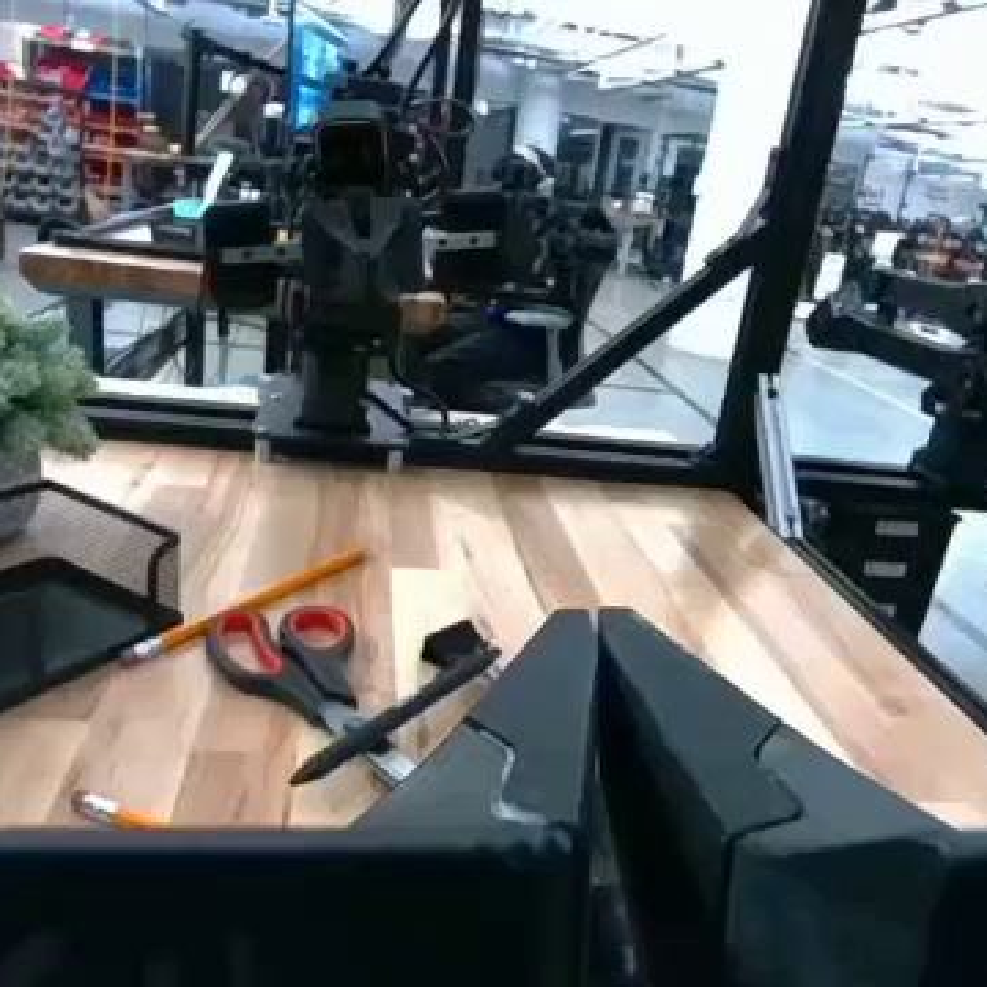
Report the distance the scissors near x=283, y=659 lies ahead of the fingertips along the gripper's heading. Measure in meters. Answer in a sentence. The approach-axis offset between the TCP and the scissors near x=283, y=659 is 0.288 m.
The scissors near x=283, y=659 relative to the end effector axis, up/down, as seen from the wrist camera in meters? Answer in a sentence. The up/down offset of the scissors near x=283, y=659 from the tool axis, in the tool frame, is 0.167 m down.
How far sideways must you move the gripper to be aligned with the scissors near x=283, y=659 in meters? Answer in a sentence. Compared with the fingertips, the scissors near x=283, y=659 sit off to the side by 0.132 m to the left.
